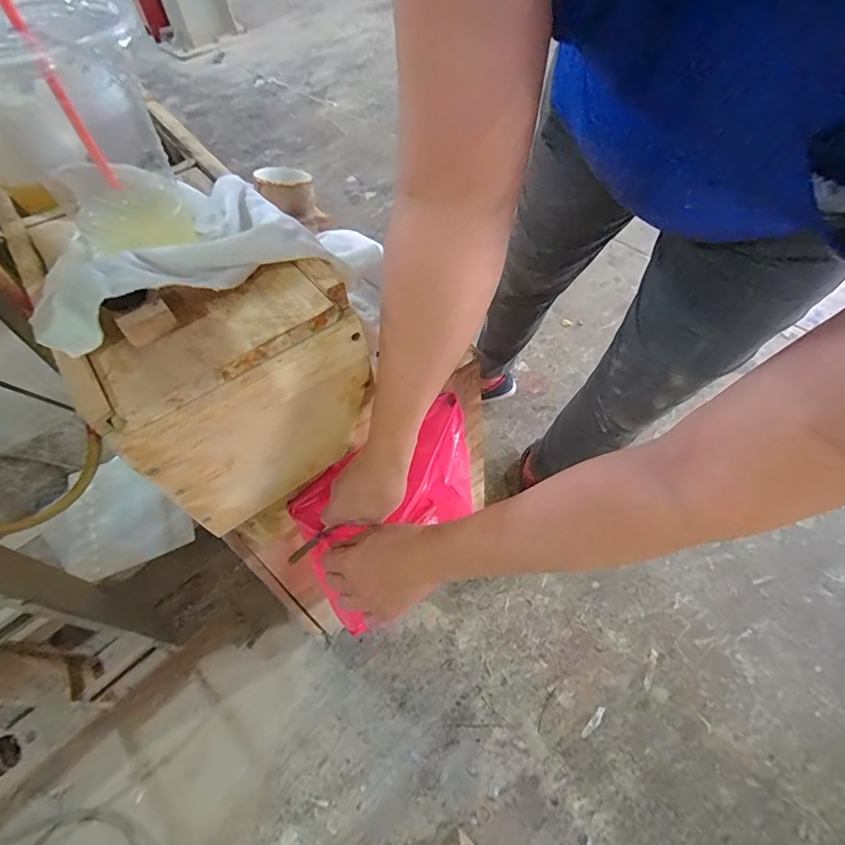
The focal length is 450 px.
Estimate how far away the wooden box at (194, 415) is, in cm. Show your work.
Edge pixels: (85, 421), (345, 290)
Physical span ≈ 24.4 cm
Span in pixels = √((345 - 85)² + (421 - 290)²) = 291 px
Distance = focal length × physical span / span in pixels = 450 × 24.4 / 291 = 37.7 cm
